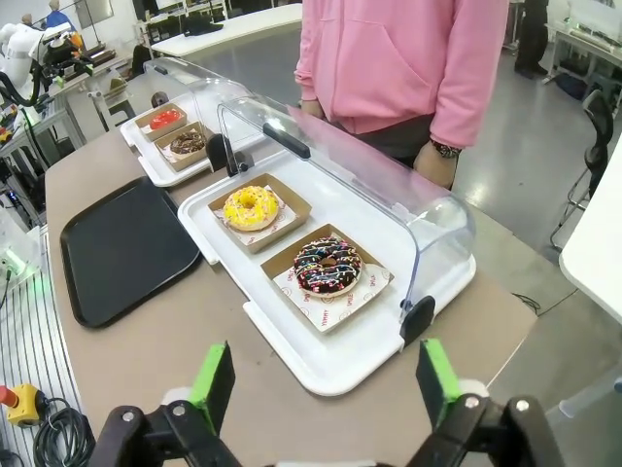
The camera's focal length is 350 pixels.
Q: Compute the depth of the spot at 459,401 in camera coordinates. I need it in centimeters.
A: Around 8.9 cm.
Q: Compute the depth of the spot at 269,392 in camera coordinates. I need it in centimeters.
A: Around 40.4 cm.
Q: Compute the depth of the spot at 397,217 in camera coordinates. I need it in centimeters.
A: Around 33.3 cm.
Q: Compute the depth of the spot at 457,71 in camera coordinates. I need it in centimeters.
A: Around 54.4 cm.
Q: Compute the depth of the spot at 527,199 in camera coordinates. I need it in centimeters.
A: Around 175.2 cm.
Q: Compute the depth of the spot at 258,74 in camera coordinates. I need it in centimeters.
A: Around 325.2 cm.
